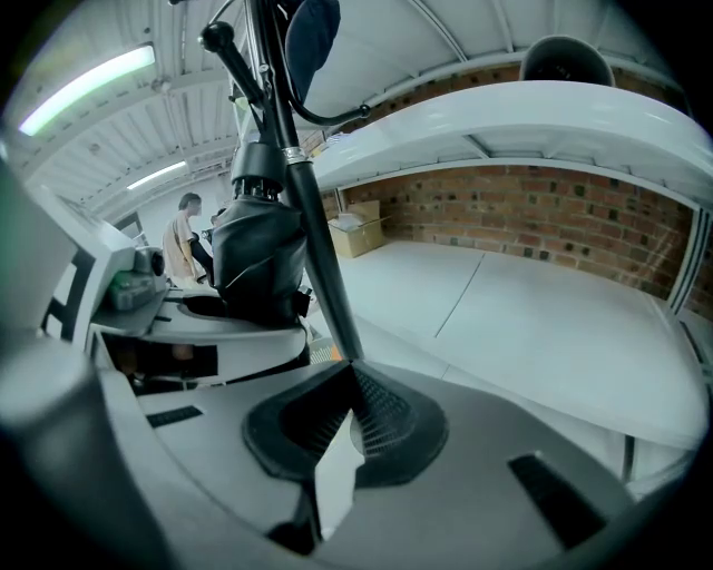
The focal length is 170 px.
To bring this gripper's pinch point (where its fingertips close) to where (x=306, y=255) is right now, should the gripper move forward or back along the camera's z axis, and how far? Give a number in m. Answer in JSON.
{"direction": "forward", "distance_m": 0.116}

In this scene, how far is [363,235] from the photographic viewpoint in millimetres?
864

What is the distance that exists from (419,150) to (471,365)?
453mm

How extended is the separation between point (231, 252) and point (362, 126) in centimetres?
119.5

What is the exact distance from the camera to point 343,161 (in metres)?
0.29

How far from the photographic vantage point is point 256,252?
101 millimetres

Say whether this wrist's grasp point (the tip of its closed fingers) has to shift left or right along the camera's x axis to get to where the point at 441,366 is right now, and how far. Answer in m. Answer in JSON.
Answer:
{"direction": "right", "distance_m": 0.205}

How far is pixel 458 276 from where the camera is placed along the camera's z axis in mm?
539

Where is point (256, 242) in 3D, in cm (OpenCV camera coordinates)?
(-6.5, -2.6, 10.0)

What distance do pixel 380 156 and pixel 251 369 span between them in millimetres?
367

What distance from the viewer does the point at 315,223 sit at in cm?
19.9

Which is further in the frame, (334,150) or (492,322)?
(492,322)

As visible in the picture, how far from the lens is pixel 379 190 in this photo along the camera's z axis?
3.272ft

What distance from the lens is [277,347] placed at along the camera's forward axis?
10.2cm

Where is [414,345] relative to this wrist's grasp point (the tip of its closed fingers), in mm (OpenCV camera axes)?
(154, 105, 279)

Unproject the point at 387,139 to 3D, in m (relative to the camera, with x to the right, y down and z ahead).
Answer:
(0.048, -0.216, 0.209)

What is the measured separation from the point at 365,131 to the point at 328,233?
191mm

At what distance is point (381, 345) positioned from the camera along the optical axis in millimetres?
441

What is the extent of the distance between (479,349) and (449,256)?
0.49m

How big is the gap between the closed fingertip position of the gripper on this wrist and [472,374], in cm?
31.1

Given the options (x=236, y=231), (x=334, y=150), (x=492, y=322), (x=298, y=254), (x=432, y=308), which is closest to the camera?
(x=236, y=231)

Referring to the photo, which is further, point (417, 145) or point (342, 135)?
point (342, 135)

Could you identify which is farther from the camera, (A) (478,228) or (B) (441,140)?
(A) (478,228)

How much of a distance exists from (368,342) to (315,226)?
1.214 ft

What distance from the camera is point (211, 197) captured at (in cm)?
365.1

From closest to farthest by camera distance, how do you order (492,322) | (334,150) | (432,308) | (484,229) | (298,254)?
(298,254), (334,150), (492,322), (432,308), (484,229)

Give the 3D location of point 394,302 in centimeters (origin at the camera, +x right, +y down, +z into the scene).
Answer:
(12.0, 6.3, 49.9)
